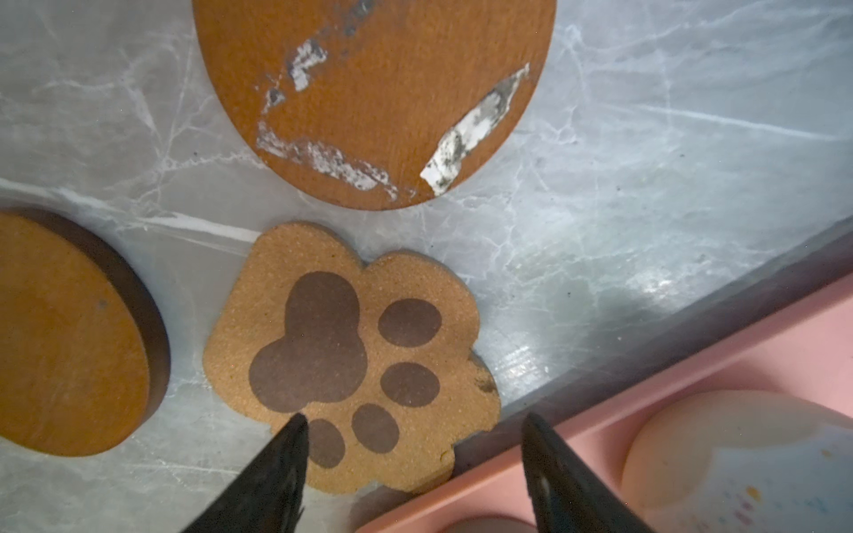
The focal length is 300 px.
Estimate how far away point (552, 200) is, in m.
0.109
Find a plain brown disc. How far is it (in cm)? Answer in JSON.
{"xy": [69, 332], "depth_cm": 12.5}
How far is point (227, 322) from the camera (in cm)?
12.3
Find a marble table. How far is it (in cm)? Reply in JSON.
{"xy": [647, 161], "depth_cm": 10.4}
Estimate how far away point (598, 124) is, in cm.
10.2
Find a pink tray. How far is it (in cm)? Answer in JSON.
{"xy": [692, 369], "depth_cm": 10.8}
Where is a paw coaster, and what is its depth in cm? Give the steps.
Pixel: (351, 351)
Edges: (226, 303), (489, 429)
Span in pixels = sqrt((489 - 226)^2 + (429 - 303)^2) = 292 px
True span: about 12.0 cm
Distance = focal length * true span / span in pixels = 300 * 12.0 / 292 = 12.3 cm
